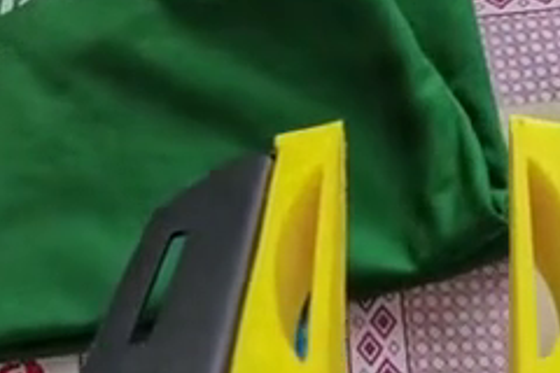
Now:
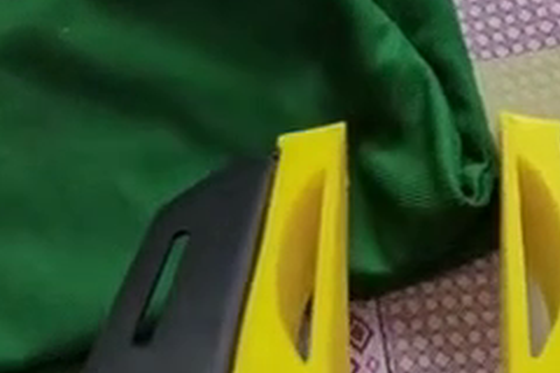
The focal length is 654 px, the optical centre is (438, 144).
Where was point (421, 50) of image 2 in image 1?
[456, 93]
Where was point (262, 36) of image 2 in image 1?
[322, 69]
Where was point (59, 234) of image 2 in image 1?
[125, 219]
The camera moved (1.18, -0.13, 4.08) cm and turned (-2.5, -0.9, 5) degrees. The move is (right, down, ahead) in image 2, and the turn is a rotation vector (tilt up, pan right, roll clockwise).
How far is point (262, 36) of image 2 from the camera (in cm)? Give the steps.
In image 1: (322, 69)
Lens distortion: small
Corrected for the turn = (322, 69) rotated by (2.5, 0.9, -5) degrees = (325, 50)
Parallax in x = 325 - 262 = 63 px
Pixels from centre = 325 - 438 = -113 px
Depth = (focal length × move right - pixels from centre × move ahead) / parallax = (654 × 1.18 - (-113) × 4.08) / 63 = (771.72 - (-461.04)) / 63 = 1232.76 / 63 = 19.6 cm
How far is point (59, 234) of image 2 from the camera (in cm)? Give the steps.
In image 1: (125, 219)
Lens distortion: too large to triangulate
Depth by eye ≈ 19.3 cm
